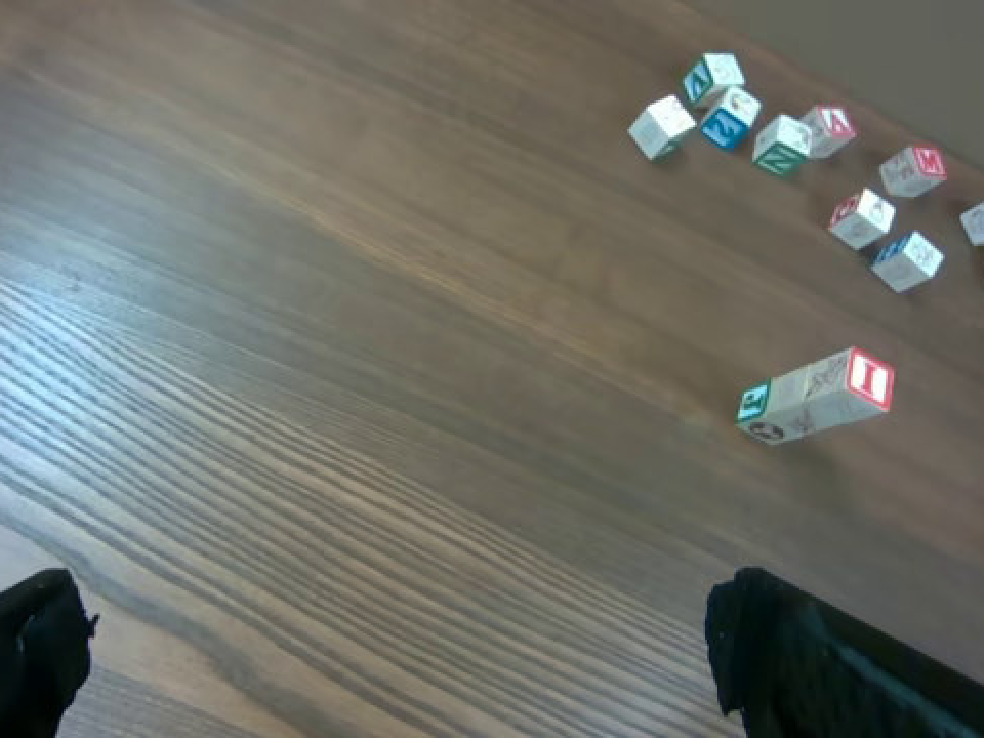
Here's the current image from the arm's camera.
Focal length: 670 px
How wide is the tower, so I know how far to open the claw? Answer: 4.0 cm
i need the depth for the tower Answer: 38.4 cm
